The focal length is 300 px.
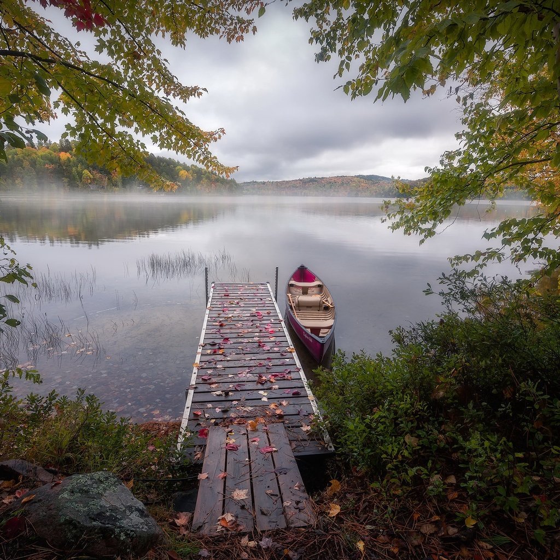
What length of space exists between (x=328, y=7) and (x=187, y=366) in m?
8.58

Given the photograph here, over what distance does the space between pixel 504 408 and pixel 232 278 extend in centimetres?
1737

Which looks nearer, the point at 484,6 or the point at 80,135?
the point at 484,6

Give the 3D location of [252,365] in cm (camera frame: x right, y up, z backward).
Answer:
(-59, -186, -664)

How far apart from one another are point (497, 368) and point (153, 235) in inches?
1301

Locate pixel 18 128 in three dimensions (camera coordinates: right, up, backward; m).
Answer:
(-1.79, 1.03, -2.08)

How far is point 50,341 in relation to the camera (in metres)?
10.0

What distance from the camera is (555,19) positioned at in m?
1.81

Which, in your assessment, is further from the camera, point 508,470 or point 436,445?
point 436,445

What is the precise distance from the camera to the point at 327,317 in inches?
432

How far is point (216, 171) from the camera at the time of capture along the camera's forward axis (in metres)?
5.72

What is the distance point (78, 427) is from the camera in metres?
3.54

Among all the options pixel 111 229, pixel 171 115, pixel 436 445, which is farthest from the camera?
pixel 111 229

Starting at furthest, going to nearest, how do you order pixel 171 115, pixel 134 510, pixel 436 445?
pixel 171 115, pixel 436 445, pixel 134 510

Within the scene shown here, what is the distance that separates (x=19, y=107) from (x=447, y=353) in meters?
5.57

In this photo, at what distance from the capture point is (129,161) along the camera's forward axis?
14.4ft

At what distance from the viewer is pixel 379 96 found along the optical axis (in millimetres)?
2096

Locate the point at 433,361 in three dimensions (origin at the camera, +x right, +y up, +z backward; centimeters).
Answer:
(194, -102, -383)

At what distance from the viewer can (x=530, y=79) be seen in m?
6.49

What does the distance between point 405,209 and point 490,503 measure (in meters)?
4.49

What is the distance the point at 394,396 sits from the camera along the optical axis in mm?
3518

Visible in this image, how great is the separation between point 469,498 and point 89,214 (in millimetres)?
55748

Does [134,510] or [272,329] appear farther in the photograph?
[272,329]
